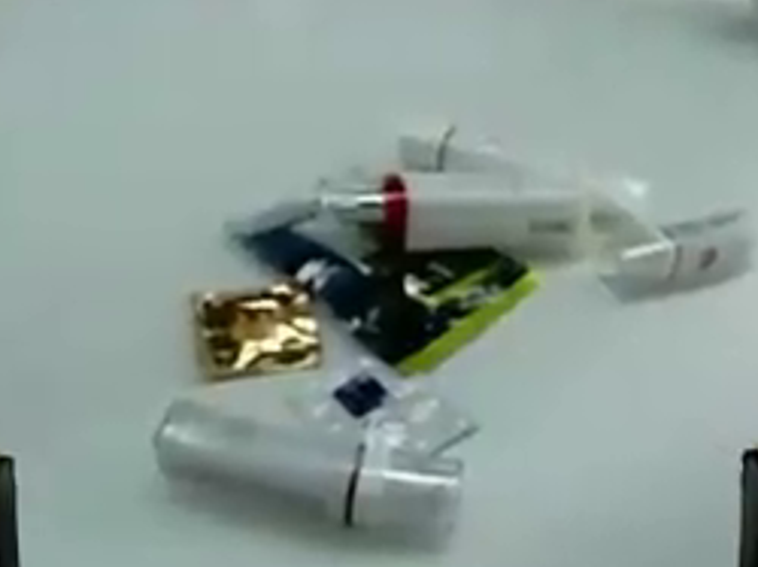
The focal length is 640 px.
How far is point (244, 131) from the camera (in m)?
0.509
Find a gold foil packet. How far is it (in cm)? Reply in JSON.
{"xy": [253, 335], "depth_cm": 31.9}
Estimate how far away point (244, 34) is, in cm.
71.3
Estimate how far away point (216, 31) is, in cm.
71.6
